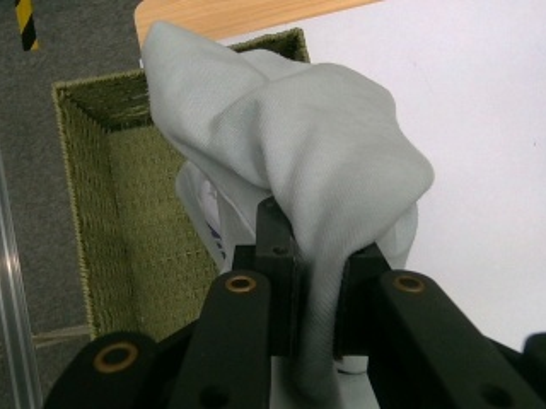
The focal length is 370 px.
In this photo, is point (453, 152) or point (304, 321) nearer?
point (304, 321)

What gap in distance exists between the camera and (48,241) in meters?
1.13

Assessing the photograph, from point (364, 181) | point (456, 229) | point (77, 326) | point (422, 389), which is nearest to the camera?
point (422, 389)

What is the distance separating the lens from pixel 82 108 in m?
0.41

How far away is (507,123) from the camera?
47.8 cm

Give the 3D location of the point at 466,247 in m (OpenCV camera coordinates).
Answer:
(0.239, 0.054, 0.461)

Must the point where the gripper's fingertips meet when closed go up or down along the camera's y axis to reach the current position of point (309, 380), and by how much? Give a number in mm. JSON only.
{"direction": "down", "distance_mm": 36}

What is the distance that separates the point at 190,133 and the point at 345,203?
2.17 inches

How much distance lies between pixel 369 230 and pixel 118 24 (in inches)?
53.52

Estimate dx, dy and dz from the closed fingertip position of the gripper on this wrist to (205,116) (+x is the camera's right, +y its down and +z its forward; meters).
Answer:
(-0.028, -0.035, 0.002)

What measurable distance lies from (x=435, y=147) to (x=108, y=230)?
0.41 metres

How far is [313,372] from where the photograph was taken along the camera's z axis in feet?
0.30

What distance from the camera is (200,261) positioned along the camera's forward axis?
44.9 centimetres

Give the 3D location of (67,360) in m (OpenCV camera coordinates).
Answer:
(-0.619, 0.470, 1.090)

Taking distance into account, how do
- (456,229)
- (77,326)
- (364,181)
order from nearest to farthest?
(364,181) → (456,229) → (77,326)

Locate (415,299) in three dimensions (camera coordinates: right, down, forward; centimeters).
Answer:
(2.6, 1.8, 7.0)

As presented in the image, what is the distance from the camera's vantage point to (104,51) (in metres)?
1.18

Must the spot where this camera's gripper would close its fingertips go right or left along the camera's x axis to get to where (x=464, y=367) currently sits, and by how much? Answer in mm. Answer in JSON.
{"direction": "right", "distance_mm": 21}

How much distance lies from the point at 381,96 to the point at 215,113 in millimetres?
60

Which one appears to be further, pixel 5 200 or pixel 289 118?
pixel 5 200

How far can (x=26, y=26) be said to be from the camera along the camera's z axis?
1.19 m

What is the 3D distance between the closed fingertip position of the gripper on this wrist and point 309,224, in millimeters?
24

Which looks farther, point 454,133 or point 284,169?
point 454,133

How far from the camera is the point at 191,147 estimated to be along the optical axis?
4.80 inches

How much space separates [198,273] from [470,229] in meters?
0.34

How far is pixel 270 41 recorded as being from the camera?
1.217ft

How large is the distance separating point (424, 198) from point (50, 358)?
1.16 metres
